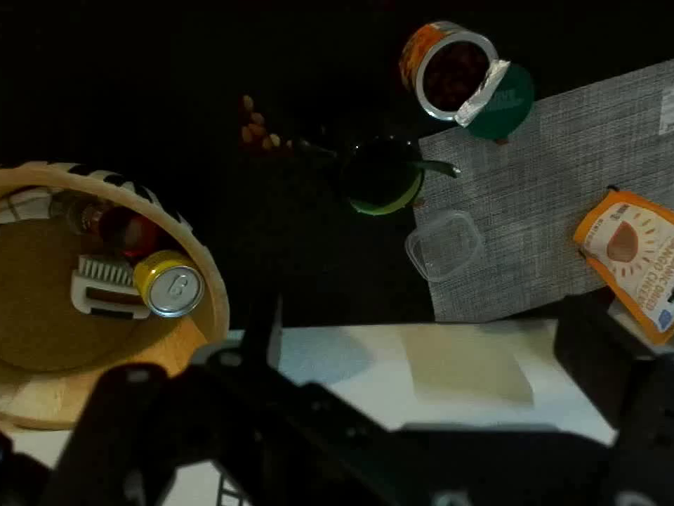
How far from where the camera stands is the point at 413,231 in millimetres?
691

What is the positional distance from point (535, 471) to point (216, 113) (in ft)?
1.745

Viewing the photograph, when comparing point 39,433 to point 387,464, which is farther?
point 39,433

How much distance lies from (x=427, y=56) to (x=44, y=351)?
20.20 inches

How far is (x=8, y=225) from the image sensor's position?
506mm

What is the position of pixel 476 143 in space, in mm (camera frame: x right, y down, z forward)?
(169, -134, 634)

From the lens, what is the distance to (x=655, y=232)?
24.58 inches

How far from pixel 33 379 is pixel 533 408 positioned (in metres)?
0.632

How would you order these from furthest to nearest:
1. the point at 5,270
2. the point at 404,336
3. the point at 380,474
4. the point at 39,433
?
the point at 404,336, the point at 39,433, the point at 5,270, the point at 380,474

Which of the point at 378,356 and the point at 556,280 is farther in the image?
the point at 556,280

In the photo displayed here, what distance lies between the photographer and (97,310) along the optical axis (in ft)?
1.832

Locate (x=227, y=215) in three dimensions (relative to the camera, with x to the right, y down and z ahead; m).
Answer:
(-0.135, -0.046, 0.627)

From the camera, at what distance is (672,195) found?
739 millimetres

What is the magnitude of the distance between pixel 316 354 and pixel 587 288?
0.436m

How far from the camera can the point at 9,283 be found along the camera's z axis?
0.525m

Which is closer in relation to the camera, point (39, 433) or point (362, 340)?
point (39, 433)

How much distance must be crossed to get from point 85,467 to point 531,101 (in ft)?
2.059

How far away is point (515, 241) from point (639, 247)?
5.90 inches

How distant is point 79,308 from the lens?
21.60 inches

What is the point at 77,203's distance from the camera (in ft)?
1.646

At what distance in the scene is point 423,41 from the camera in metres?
0.515

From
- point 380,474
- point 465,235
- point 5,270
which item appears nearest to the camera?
point 380,474

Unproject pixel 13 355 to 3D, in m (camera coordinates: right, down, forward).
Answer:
(-0.353, 0.112, 0.550)
